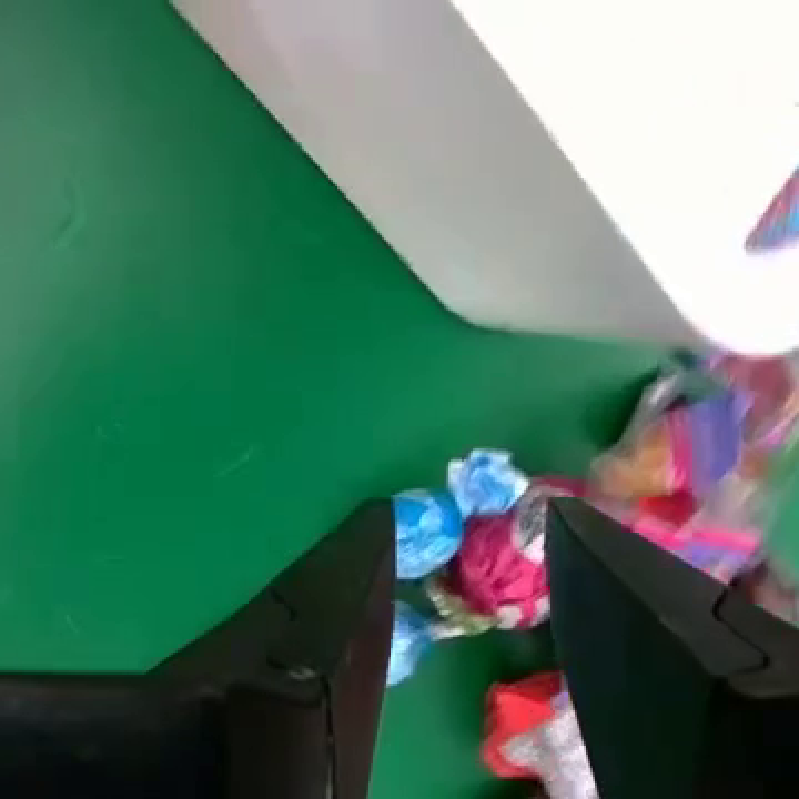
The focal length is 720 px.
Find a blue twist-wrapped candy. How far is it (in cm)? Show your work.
Position in the image: (425, 509)
Opposite edges: (427, 491), (427, 573)
Size in the image = 573 − 491 = 82 px
True size ≈ 1.9 cm
Distance = focal length × true size / size in the image = 720 × 1.9 / 82 = 16.7 cm
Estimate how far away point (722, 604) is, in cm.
6.9
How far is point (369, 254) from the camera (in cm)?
17.5
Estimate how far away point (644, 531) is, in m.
0.17
